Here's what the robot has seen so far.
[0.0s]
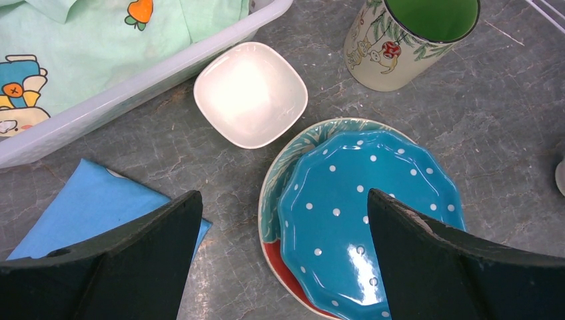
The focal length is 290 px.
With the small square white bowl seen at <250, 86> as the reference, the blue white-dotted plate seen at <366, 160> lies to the right in the picture.
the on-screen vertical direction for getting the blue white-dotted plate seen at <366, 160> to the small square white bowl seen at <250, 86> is up
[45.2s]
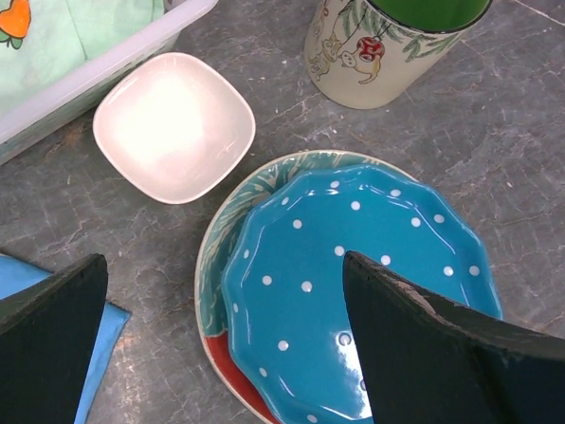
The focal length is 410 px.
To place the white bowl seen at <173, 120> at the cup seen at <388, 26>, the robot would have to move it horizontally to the right in the image.
